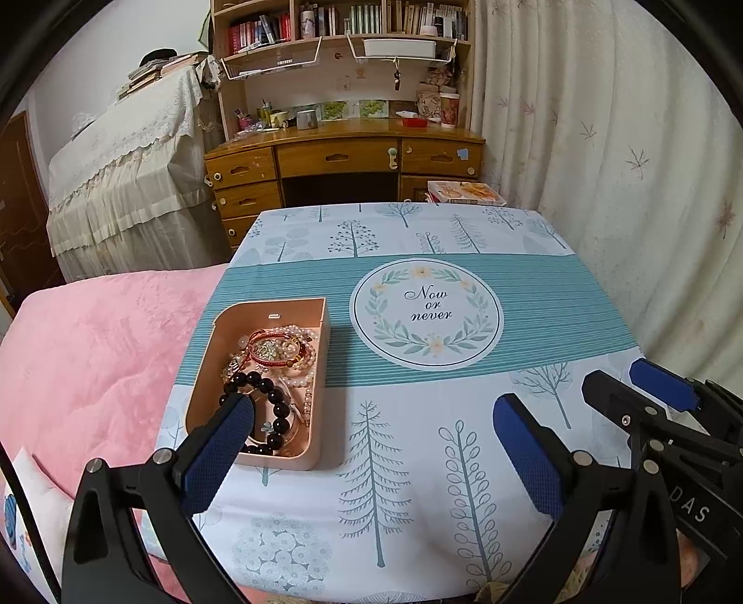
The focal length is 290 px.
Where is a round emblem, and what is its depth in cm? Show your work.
Location: (426, 314)
Edge pixels: (349, 314), (503, 314)
Span in the image = 503 - 349 = 154 px
True span ≈ 20.3 cm
Distance from the camera = focal length · true span / span in the image = 290 · 20.3 / 154 = 38.2 cm
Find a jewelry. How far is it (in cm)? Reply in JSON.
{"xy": [274, 358], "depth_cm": 28.8}
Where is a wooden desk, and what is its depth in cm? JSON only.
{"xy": [344, 158], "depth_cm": 99.4}
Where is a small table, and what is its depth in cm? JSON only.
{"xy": [465, 233], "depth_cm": 49.6}
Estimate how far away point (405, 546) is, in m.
0.177
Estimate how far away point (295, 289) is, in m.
0.397
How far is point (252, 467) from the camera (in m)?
0.227
